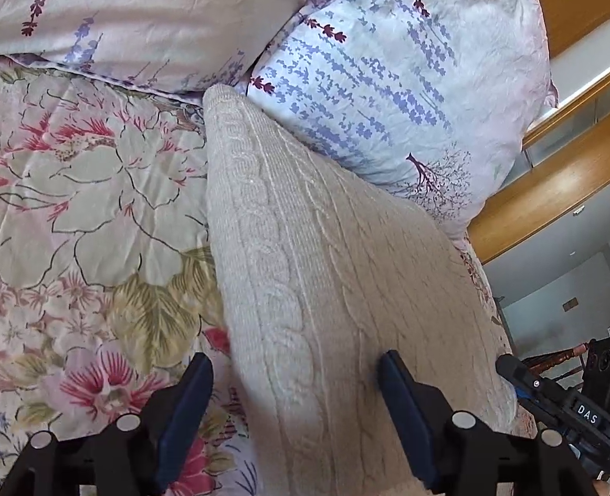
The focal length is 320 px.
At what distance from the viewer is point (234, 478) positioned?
0.099 meters

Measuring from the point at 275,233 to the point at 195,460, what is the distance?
9.2 centimetres

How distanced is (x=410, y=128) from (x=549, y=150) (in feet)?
5.169

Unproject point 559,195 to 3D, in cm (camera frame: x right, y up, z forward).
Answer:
(125.7, 29.8, 122.0)

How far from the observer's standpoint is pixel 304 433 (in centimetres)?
8.7

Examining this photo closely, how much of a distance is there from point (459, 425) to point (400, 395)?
0.085 feet

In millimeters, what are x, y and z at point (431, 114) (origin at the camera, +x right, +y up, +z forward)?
(116, 125, 264)

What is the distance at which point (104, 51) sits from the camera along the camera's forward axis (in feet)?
0.456

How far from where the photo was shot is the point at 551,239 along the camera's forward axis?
2.342 meters

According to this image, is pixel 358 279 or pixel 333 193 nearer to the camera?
pixel 358 279

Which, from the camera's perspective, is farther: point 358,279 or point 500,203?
point 500,203

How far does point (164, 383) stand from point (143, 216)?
76mm

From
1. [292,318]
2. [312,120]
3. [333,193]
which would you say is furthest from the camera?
[312,120]

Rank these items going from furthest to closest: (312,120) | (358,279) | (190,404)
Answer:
(312,120) > (358,279) > (190,404)

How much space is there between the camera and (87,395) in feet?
0.266

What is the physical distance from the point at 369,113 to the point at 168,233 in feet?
0.614

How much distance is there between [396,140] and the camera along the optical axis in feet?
0.886

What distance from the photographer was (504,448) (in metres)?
0.059

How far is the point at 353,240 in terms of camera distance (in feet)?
0.491

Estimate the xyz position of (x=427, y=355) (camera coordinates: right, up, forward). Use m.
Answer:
(0.062, -0.053, 0.148)

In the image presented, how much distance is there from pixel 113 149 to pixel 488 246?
67.21 inches

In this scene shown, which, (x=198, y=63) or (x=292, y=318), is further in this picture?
(x=198, y=63)

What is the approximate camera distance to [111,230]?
121 millimetres
